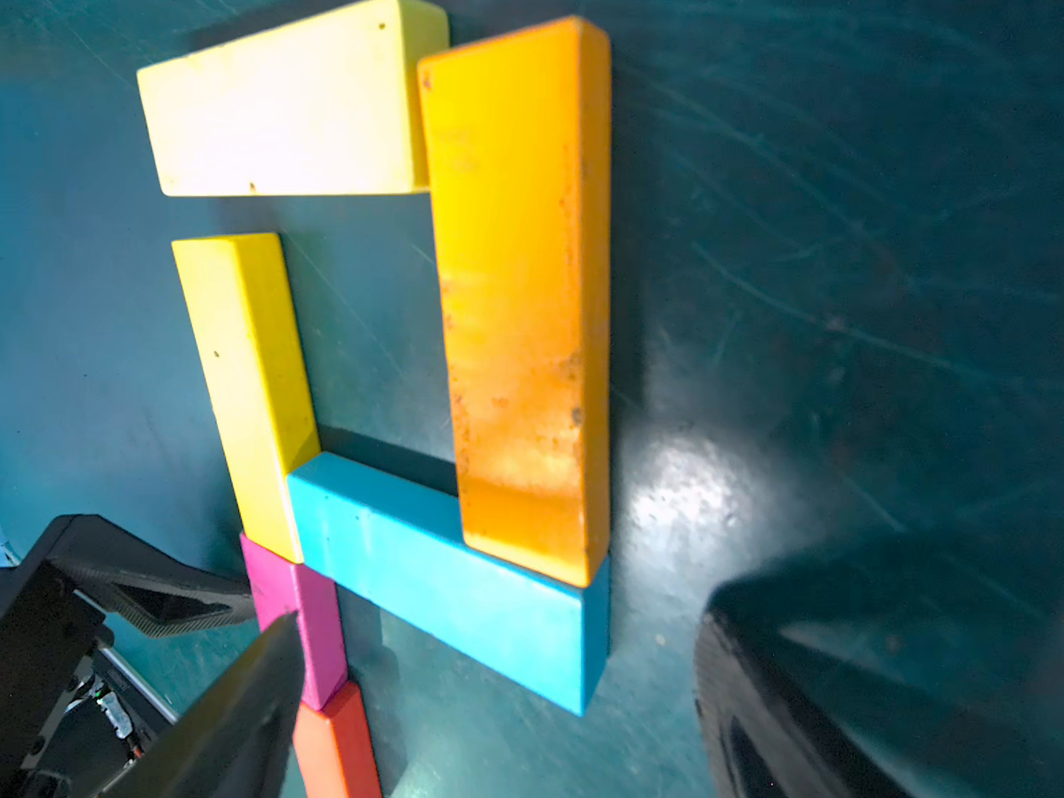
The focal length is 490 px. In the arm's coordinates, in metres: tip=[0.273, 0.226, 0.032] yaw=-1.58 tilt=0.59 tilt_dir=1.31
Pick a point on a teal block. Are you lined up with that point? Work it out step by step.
Teal block: pixel (378, 528)
Spot straight below the gripper: (517, 621)
Error right in the picture ≈ -0.040 m
Error up in the picture ≈ 0.007 m
Picture right, in the arm's axes = (cos(yaw), sin(yaw)) = (cos(-1.58), sin(-1.58)) = (-0.009, -1.000)
Picture up, in the arm's axes = (-sin(yaw), cos(yaw)) = (1.000, -0.009)
Move = error right × picture right + error up × picture up = -0.040 × (-0.009, -1.000) + 0.007 × (1.000, -0.009) = (0.007, 0.040) m
Goal = tip + move = (0.273, 0.226) + (0.007, 0.040) = (0.280, 0.266) m
Length of the move = √(0.007² + 0.040²) = 0.041 m
Lined up (within 0.02 m)? 0.041 ≥ 0.02, so no
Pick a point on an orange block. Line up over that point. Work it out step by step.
Orange block: pixel (338, 772)
Spot straight below the gripper: (517, 621)
Error right in the picture ≈ -0.074 m
Error up in the picture ≈ -0.105 m
Picture right, in the arm's axes = (cos(yaw), sin(yaw)) = (cos(-1.58), sin(-1.58)) = (-0.009, -1.000)
Picture up, in the arm's axes = (-sin(yaw), cos(yaw)) = (1.000, -0.009)
Move = error right × picture right + error up × picture up = -0.074 × (-0.009, -1.000) + (-0.105) × (1.000, -0.009) = (-0.104, 0.075) m
Goal = tip + move = (0.273, 0.226) + (-0.104, 0.075) = (0.169, 0.301) m
Length of the move = √((-0.104)² + 0.075²) = 0.128 m
Already lined up (within 0.02 m)? 0.128 ≥ 0.02, so no
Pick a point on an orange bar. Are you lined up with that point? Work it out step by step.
Orange bar: pixel (514, 96)
Spot straight below the gripper: (517, 621)
Error right in the picture ≈ -0.003 m
Error up in the picture ≈ 0.093 m
Picture right, in the arm's axes = (cos(yaw), sin(yaw)) = (cos(-1.58), sin(-1.58)) = (-0.009, -1.000)
Picture up, in the arm's axes = (-sin(yaw), cos(yaw)) = (1.000, -0.009)
Move = error right × picture right + error up × picture up = -0.003 × (-0.009, -1.000) + 0.093 × (1.000, -0.009) = (0.093, 0.002) m
Goal = tip + move = (0.273, 0.226) + (0.093, 0.002) = (0.366, 0.228) m
Length of the move = √(0.093² + 0.002²) = 0.093 m
Lined up (within 0.02 m)? 0.093 ≥ 0.02, so no
